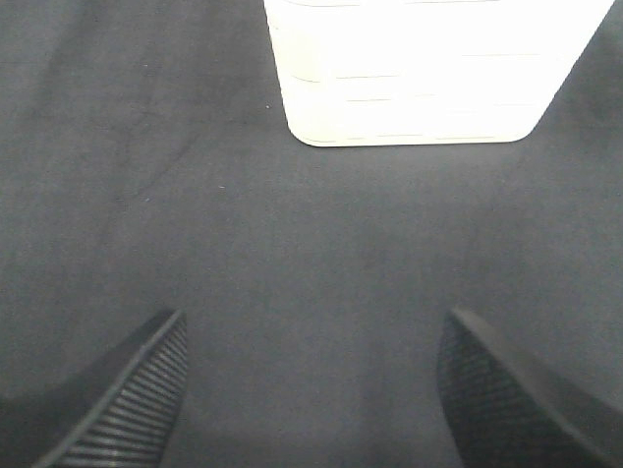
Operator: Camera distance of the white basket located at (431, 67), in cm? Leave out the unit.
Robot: 34.0
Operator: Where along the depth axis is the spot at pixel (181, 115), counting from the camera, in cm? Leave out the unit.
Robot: 44.7
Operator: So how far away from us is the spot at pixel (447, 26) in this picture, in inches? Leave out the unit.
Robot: 12.1
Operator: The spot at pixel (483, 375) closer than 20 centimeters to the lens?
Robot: Yep.
